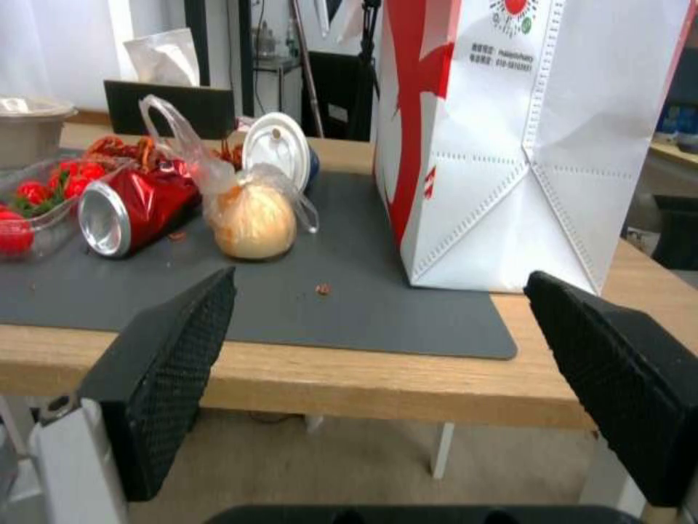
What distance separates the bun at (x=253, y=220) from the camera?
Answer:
Around 0.342 m.
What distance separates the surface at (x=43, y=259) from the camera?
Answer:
Around 0.329 m.
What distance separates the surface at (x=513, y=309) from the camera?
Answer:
Around 0.327 m.
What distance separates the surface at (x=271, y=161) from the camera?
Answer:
Around 0.447 m.
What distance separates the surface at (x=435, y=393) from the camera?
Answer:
Around 0.238 m.
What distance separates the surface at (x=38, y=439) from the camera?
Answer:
Around 0.060 m.
